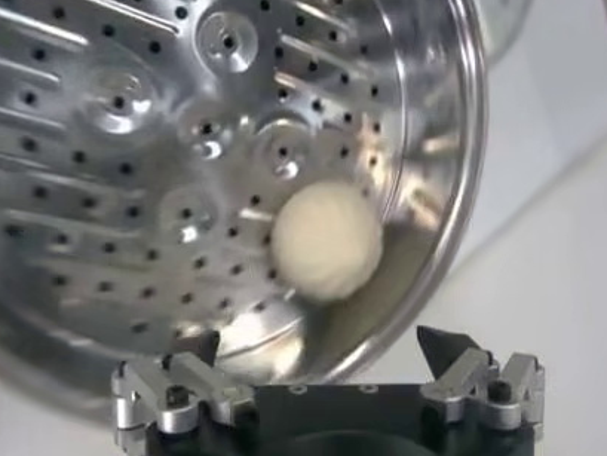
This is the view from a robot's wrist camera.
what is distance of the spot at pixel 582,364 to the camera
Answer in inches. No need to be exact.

roughly 17in

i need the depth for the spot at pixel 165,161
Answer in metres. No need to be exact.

roughly 0.28m

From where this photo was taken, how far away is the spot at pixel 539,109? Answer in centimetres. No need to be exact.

roughly 60cm

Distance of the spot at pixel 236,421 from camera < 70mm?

nope

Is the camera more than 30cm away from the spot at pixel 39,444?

yep

